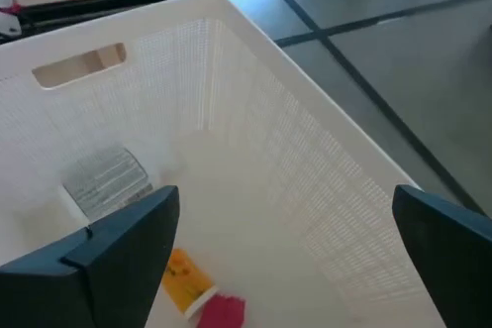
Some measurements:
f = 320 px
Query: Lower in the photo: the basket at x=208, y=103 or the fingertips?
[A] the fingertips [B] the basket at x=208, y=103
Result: [A]
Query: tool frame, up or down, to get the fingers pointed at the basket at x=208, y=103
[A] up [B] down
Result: [B]
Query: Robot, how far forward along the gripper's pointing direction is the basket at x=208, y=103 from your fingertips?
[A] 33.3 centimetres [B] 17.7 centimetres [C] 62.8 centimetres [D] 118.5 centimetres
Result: [A]
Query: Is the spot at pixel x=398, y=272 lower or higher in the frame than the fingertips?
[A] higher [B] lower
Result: [B]
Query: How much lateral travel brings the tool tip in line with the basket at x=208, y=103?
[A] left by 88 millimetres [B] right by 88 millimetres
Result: [A]
